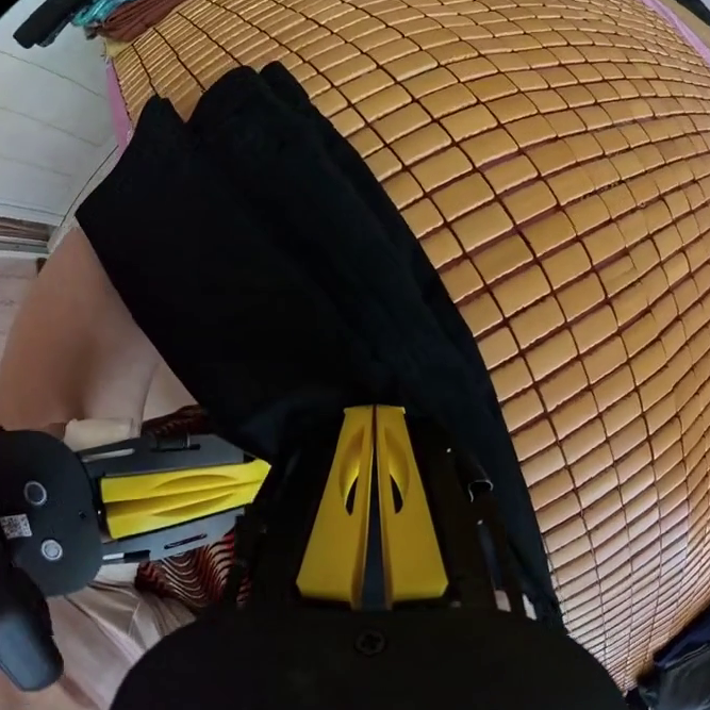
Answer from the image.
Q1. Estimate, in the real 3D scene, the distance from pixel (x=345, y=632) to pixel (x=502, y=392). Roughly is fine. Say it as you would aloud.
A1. eight inches

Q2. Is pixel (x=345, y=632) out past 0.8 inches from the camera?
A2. yes

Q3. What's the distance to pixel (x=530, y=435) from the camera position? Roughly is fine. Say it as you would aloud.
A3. seven inches

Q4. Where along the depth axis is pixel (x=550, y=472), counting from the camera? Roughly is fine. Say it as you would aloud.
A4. seven inches

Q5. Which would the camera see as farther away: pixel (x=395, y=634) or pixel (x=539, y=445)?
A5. pixel (x=539, y=445)

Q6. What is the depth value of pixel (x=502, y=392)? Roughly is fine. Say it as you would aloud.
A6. eight inches

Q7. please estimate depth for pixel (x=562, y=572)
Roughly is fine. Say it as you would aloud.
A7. seven inches

